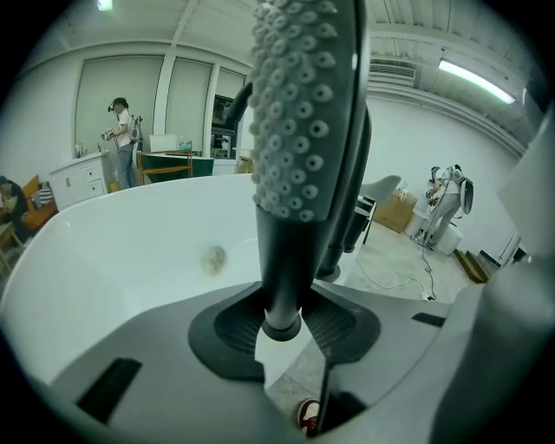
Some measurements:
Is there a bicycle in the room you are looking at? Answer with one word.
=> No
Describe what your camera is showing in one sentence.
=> A fisheye view past a dark gripper with a bumpy grey pad shows a white curved surface in a bright, white-walled room, with people standing on the left and right in the background.
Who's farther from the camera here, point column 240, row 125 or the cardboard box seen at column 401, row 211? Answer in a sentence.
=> Point column 240, row 125 is farther.
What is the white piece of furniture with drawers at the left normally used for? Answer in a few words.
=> Storing things
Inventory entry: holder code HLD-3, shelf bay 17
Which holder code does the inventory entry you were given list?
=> The holder code listed is HLD-3.
